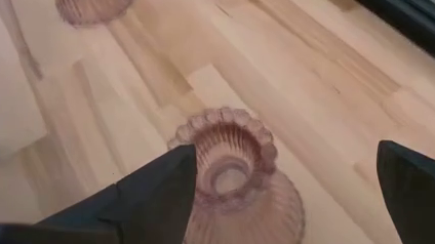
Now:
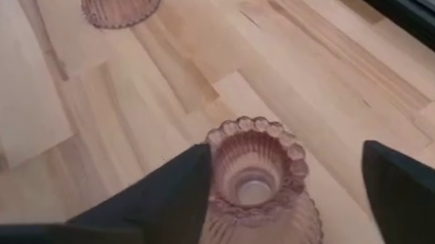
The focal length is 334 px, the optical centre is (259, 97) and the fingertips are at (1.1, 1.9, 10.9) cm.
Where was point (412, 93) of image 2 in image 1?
[383, 79]
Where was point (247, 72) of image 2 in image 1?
[221, 64]
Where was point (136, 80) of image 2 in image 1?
[111, 76]
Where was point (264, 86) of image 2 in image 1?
[237, 77]
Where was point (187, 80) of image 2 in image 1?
[161, 74]
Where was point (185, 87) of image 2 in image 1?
[158, 81]
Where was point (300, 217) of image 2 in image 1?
[277, 198]
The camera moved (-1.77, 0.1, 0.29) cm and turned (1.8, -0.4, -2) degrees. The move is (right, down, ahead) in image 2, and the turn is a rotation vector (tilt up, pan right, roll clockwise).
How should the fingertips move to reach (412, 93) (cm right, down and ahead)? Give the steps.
Same point in image 1: (383, 79)
Lens distortion: small
Without the rotation = (383, 79) rotated by (-1.8, 0.4, 2) degrees = (386, 94)
Parallax in x = 386 - 412 = -26 px
Pixels from centre = 386 - 259 = 127 px
Depth = (focal length * move right - pixels from centre * move ahead) / parallax = (334 * (-1.77) - 127 * 0.29) / (-26) = (-591.18 - 36.83) / (-26) = -628.01 / (-26) = 24.2 cm
Right of the camera = (x - centre x) * depth / focal length = (412 - 259) * 24.2 / 334 = 11.1 cm
Down from the camera = (y - centre y) * depth / focal length = (93 - 97) * 24.2 / 334 = -0.3 cm
From the fingertips = (right, down, depth) - fingertips = (11.1, -0.3, 24.2) - (1.1, 1.9, 10.9) = (10.0, -2.2, 13.3) cm
Would closing now pinch that exact spot? no
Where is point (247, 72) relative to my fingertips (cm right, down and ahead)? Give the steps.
Same point in image 1: (221, 64)
Lens distortion: small
Without the rotation = (221, 64) rotated by (-1.8, 0.4, 2) degrees = (224, 73)
Parallax in x = 224 - 247 = -23 px
Pixels from centre = 224 - 259 = -35 px
Depth = (focal length * move right - pixels from centre * move ahead) / parallax = (334 * (-1.77) - (-35) * 0.29) / (-23) = (-591.18 - (-10.15)) / (-23) = -581.03 / (-23) = 25.3 cm
Right of the camera = (x - centre x) * depth / focal length = (247 - 259) * 25.3 / 334 = -0.9 cm
Down from the camera = (y - centre y) * depth / focal length = (72 - 97) * 25.3 / 334 = -1.9 cm
From the fingertips = (right, down, depth) - fingertips = (-0.9, -1.9, 25.3) - (1.1, 1.9, 10.9) = (-2.0, -3.8, 14.4) cm
Would closing now pinch that exact spot? no
